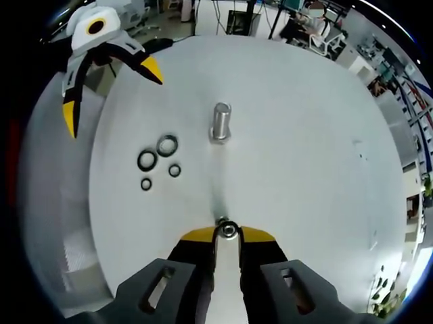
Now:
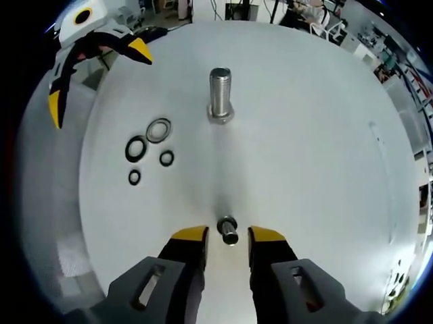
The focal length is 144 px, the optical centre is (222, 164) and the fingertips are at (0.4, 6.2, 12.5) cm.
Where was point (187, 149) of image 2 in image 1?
[192, 164]
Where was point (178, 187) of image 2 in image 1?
[183, 194]
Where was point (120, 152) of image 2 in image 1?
[132, 162]
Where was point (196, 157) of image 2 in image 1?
[199, 171]
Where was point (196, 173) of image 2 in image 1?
[199, 183]
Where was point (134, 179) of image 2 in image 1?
[146, 185]
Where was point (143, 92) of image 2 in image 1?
[152, 106]
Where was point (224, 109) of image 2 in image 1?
[224, 133]
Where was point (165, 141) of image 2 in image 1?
[173, 155]
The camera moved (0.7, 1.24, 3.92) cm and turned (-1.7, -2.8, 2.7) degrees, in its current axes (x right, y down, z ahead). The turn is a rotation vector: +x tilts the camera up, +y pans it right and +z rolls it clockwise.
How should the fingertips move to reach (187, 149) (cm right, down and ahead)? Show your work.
Same point in image 1: (192, 164)
Lens distortion: small
With the camera's turn undone = (192, 164) rotated by (1.7, 2.8, -2.7) degrees = (199, 161)
Parallax in x = 199 - 187 = 12 px
Pixels from centre = 199 - 222 = -23 px
Depth = (focal length * move right - pixels from centre * move ahead) / parallax = (144 * 0.7 - (-23) * 3.92) / 12 = (100.8 - (-90.16)) / 12 = 190.96 / 12 = 15.9 cm
Right of the camera = (x - centre x) * depth / focal length = (187 - 222) * 15.9 / 144 = -3.9 cm
Down from the camera = (y - centre y) * depth / focal length = (149 - 164) * 15.9 / 144 = -1.7 cm
Offset = (right, down, depth) - fingertips = (-3.9, -1.7, 15.9) - (0.4, 6.2, 12.5) = (-4.3, -7.9, 3.4) cm
Between the fingers? no
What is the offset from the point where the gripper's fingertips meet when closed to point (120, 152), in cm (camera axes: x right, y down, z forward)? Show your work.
Same point in image 1: (132, 162)
Lens distortion: too large to triangulate
Depth by eye ~ 15.4 cm
Right of the camera ~ -13.4 cm
Down from the camera ~ -1.6 cm
Offset = (right, down, depth) - fingertips = (-13.4, -1.6, 15.4) - (0.4, 6.2, 12.5) = (-13.8, -7.8, 2.9) cm
Between the fingers? no
